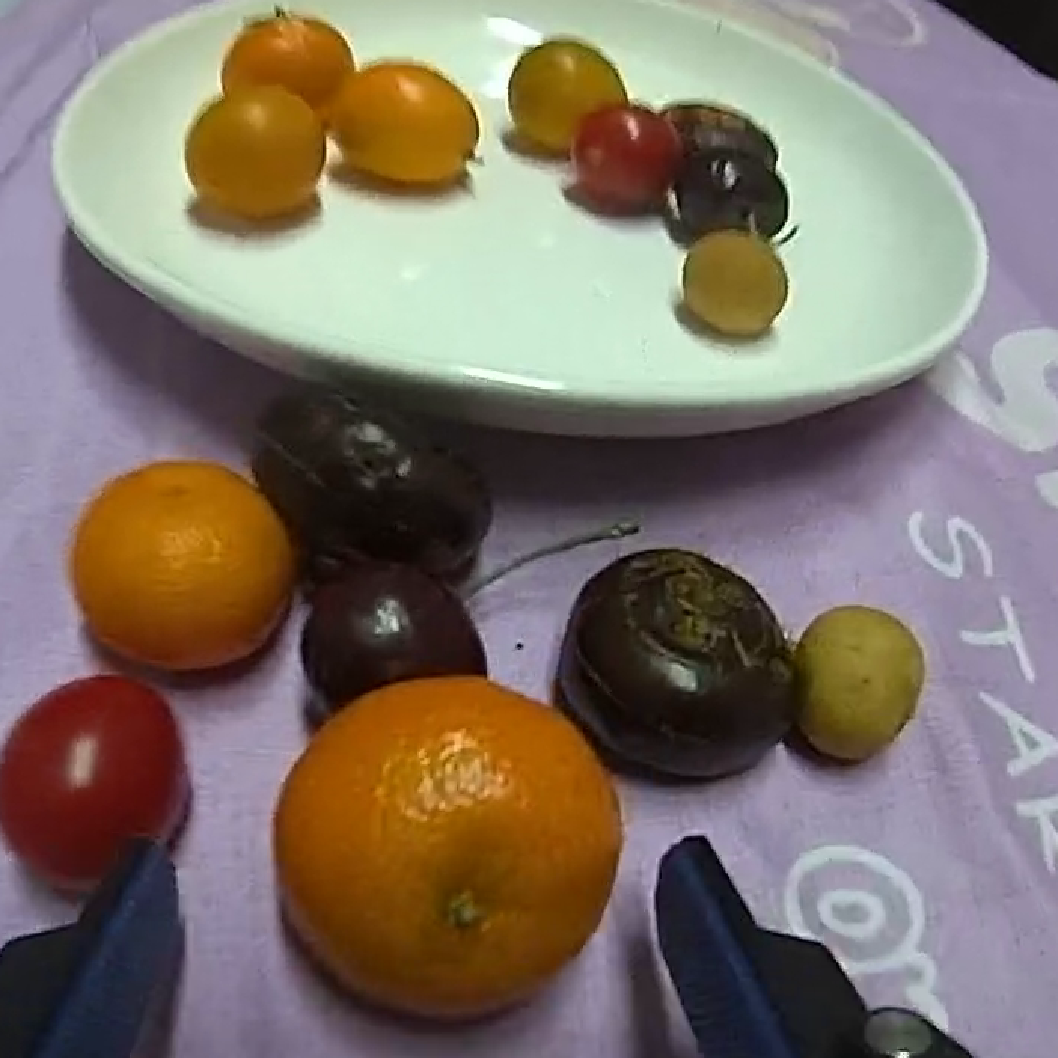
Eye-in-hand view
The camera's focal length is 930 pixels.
Input: In terms of actual size, which is smaller: the yellow-green fruit located at (853, 665) or the larger orange located at (452, 822)?
A. the larger orange
B. the yellow-green fruit
Output: B
Input: Is the larger orange located at (452, 822) supposed to come closer to the camera or go farther from the camera to get to the white plate located at (493, 305)?
A. farther
B. closer
Output: A
Input: Along the camera's depth axis, is the yellow-green fruit located at (853, 665) farther or closer than the white plate located at (493, 305)?
A. farther
B. closer
Output: B
Input: Moving the white plate located at (493, 305) toward the yellow-green fruit located at (853, 665): is that a move to the left or to the right in this view?
A. right
B. left
Output: A
